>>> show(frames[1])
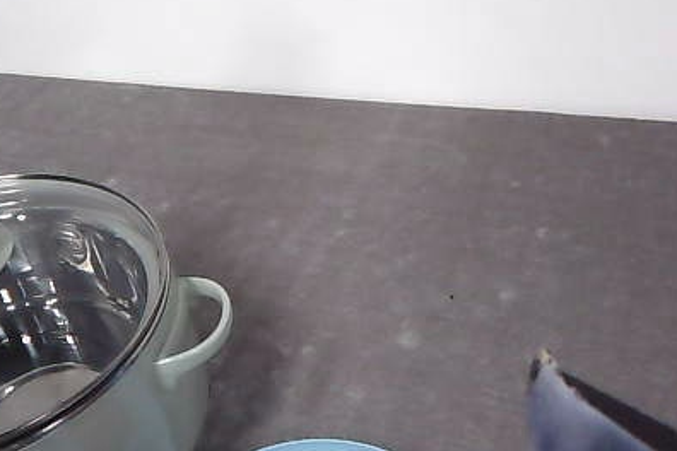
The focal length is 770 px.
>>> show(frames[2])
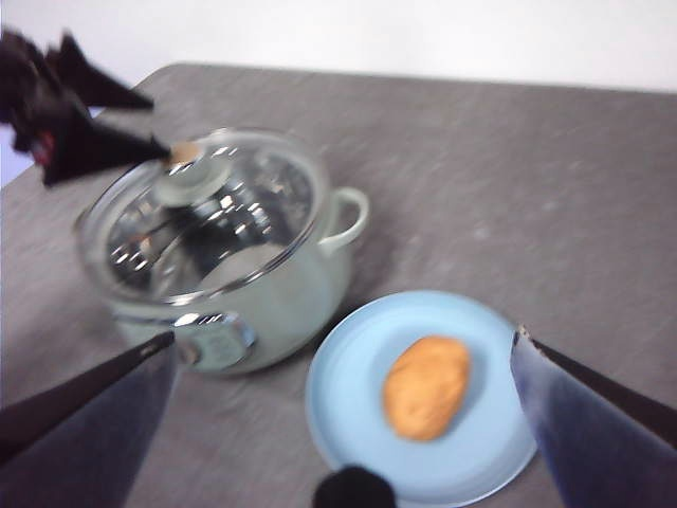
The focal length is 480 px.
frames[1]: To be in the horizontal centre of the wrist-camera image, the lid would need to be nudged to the right.
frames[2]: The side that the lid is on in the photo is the left.
